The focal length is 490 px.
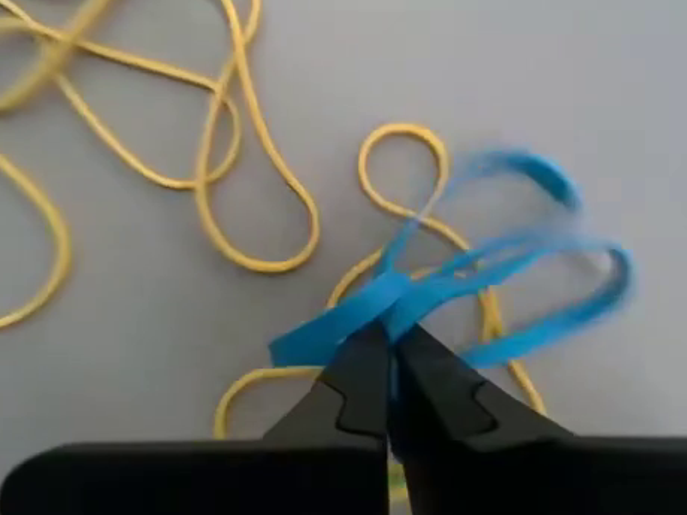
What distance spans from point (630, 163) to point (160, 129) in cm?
12.3

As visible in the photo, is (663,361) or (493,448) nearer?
(493,448)

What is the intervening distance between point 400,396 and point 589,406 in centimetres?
8.2

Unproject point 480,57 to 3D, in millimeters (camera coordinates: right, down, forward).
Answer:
(35, -51, 123)

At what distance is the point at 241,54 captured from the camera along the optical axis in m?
0.118

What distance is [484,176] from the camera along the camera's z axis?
128 mm

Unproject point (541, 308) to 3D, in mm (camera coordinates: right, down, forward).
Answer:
(54, 14, 133)

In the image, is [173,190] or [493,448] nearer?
[493,448]

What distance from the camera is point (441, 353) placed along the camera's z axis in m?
0.085

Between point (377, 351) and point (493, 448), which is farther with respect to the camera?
point (377, 351)

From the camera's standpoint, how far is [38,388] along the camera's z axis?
132 millimetres

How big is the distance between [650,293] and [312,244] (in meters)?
0.095

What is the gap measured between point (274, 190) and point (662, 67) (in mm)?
106

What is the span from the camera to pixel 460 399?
2.69 inches

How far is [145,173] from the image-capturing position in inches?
4.82

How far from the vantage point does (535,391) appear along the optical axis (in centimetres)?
13.6

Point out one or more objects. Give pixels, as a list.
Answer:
- yellow band [402,136]
- blue rubber band [513,263]

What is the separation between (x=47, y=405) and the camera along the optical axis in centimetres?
13.3
